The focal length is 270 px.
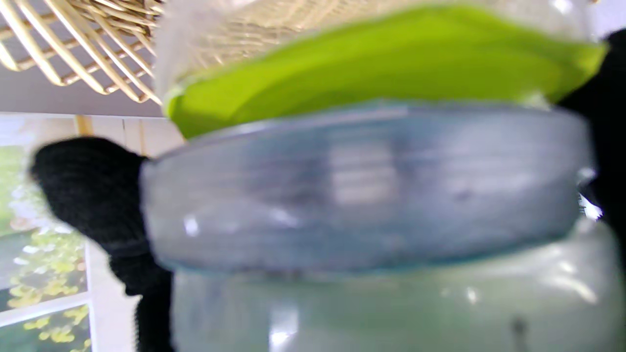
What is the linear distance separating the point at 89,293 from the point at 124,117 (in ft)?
0.712

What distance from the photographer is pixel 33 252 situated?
0.943 feet

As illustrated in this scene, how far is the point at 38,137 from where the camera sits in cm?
31.5

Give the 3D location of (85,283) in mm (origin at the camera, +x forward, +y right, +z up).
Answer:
(304, -269, -128)

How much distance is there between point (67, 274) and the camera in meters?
0.298

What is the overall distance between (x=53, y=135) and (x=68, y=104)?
6.6cm

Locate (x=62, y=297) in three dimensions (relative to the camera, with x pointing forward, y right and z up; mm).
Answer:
(291, -283, -138)

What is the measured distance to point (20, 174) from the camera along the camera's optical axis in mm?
298

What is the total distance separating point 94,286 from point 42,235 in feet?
0.263

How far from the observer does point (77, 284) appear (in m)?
0.300

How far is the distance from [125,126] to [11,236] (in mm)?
168

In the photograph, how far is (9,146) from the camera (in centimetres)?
30.0

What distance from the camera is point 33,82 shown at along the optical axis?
24.0 centimetres

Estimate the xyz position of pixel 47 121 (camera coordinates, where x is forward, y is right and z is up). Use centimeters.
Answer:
(31.6, -32.6, 6.3)

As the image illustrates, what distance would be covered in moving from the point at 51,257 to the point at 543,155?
1.420 ft

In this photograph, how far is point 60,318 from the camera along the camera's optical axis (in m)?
0.285

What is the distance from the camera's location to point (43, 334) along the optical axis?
275 mm

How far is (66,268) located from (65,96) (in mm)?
192
